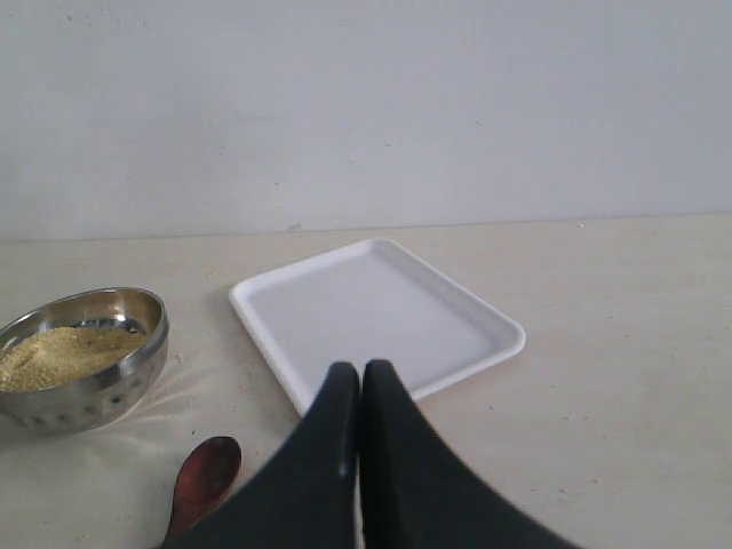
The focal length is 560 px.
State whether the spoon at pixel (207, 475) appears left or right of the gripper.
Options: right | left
left

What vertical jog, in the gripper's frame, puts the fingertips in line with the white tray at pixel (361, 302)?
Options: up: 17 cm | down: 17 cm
down: 17 cm

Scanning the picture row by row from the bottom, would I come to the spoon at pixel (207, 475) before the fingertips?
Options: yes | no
yes

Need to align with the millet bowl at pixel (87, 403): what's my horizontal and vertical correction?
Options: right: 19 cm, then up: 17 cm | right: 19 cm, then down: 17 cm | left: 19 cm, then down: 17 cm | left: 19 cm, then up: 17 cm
left: 19 cm, then down: 17 cm

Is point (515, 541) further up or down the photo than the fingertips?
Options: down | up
down

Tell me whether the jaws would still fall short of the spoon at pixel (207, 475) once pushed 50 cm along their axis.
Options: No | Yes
No

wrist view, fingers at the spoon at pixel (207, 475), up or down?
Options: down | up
down

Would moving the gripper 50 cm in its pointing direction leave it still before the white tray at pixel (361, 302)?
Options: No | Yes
No

